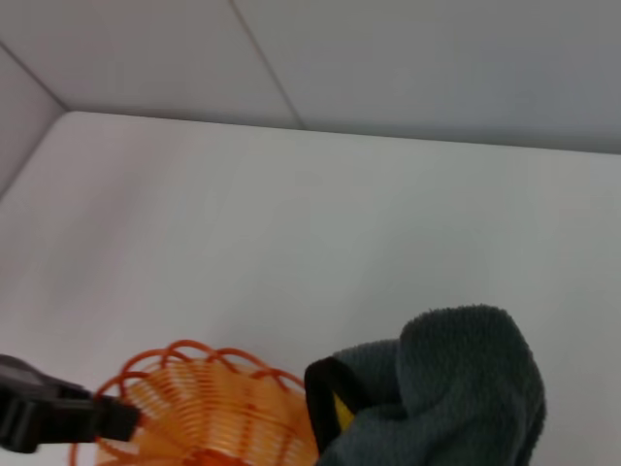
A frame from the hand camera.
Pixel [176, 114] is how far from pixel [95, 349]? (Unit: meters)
Close to 0.309 m.

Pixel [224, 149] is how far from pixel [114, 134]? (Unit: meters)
Close to 0.172 m.

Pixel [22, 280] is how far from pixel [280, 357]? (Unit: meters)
Close to 0.322 m.

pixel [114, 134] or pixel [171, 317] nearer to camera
Pixel [171, 317].

